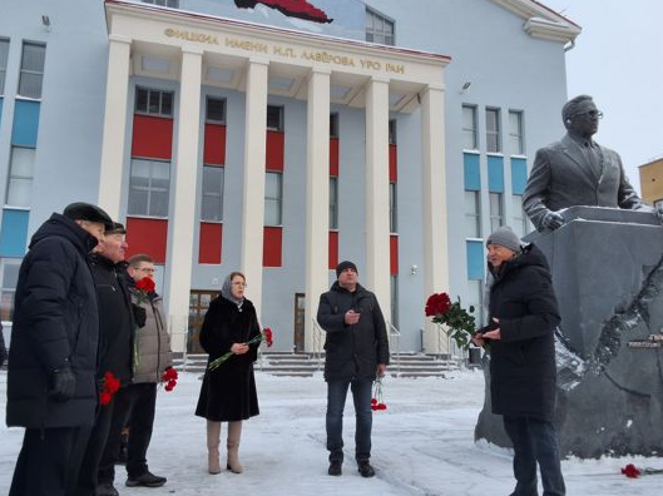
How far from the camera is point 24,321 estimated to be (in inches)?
120

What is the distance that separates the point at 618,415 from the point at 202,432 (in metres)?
4.88

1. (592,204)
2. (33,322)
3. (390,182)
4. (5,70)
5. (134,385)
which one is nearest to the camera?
(33,322)

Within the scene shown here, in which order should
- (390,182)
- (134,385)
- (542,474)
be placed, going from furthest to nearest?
(390,182)
(134,385)
(542,474)

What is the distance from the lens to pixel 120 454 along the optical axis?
5508mm

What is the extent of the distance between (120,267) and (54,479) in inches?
70.4

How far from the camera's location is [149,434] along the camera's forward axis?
483cm

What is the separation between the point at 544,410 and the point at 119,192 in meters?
16.7

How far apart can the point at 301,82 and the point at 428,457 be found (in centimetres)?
1779

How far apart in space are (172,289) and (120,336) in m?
14.1

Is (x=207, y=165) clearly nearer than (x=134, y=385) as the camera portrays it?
No

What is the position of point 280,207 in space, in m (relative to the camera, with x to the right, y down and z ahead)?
(-1.92, -1.52, 21.69)

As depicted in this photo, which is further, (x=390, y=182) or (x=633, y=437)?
(x=390, y=182)

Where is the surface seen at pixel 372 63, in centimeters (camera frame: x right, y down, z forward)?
(149, -667, 2097)

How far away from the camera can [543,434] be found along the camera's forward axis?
3.63 metres

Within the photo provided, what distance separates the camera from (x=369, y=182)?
2073 centimetres

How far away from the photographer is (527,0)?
2537 centimetres

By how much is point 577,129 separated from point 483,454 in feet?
11.0

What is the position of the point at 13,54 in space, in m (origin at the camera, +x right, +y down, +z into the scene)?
(-10.51, -6.39, 19.03)

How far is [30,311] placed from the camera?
301 cm

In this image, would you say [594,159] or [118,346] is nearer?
[118,346]

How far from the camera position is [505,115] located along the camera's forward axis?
2457 centimetres

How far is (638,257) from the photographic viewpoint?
5.37 metres
